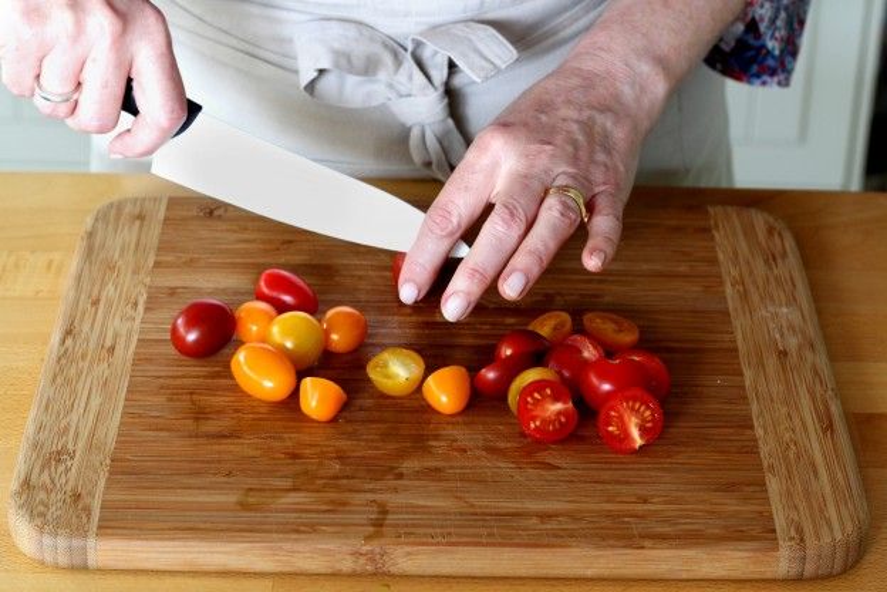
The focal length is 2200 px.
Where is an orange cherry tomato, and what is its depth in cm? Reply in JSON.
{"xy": [263, 372], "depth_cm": 111.3}
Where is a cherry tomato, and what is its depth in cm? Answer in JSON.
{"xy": [630, 420], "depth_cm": 108.6}
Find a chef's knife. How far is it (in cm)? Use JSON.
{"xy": [282, 182], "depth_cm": 119.8}
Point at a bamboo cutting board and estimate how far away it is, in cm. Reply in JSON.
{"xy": [415, 461], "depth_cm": 108.8}
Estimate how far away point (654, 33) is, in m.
1.237
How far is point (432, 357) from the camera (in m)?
1.162
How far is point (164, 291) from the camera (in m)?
1.198
